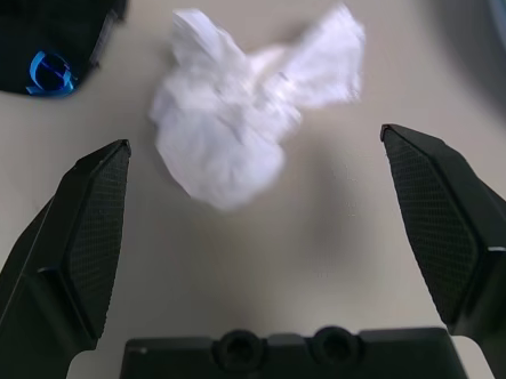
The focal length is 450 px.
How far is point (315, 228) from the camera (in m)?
0.154
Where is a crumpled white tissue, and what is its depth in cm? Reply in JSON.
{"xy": [245, 104], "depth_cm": 15.9}
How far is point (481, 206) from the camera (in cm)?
8.4
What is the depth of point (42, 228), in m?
0.087
